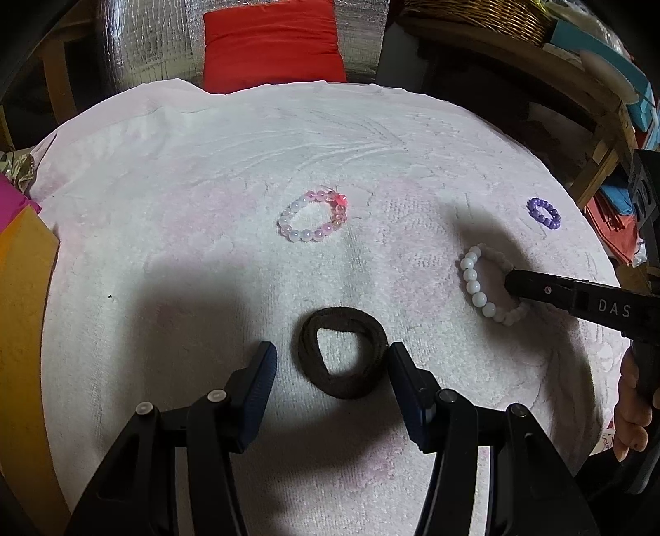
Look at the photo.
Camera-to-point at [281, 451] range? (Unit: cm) Around 9.8 cm
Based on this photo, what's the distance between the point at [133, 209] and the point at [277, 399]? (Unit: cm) Around 20.9 cm
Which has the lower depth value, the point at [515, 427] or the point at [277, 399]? The point at [515, 427]
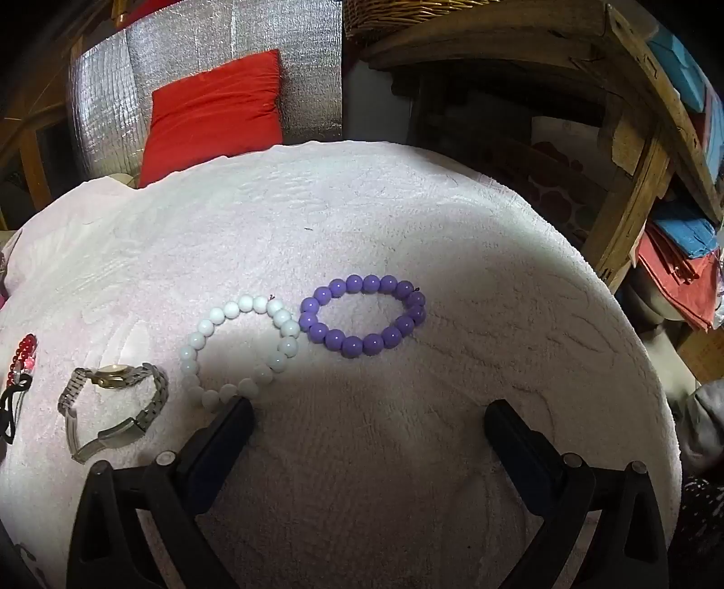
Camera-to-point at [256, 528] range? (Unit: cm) Around 7.3 cm
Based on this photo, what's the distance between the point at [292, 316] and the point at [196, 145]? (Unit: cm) Around 66.3 cm
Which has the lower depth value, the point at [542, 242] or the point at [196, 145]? The point at [542, 242]
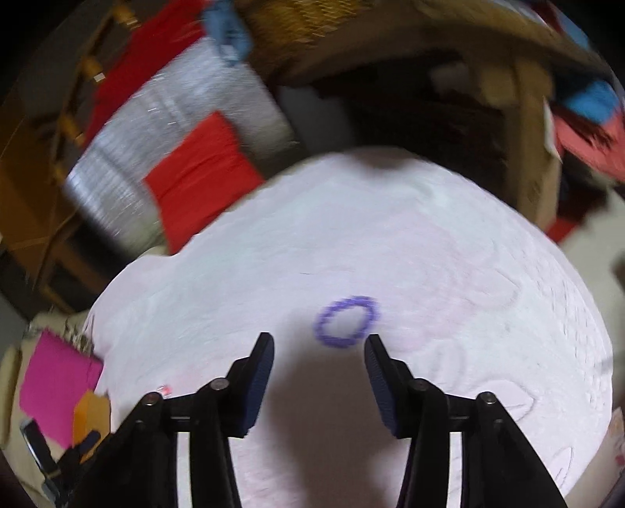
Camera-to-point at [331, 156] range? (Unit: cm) Around 50.8 cm
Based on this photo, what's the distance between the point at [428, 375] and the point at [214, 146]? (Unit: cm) Around 86.3 cm
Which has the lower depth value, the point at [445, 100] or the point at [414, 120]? The point at [445, 100]
